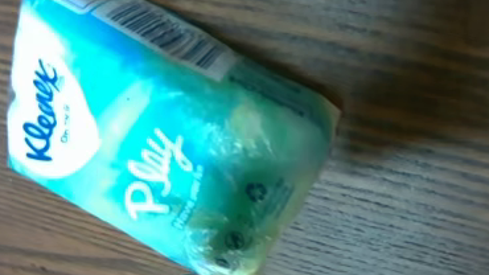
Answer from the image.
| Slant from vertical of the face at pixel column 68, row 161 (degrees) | 86 deg |
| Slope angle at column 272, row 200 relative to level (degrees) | 35 deg |
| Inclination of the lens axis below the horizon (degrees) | 57 deg |
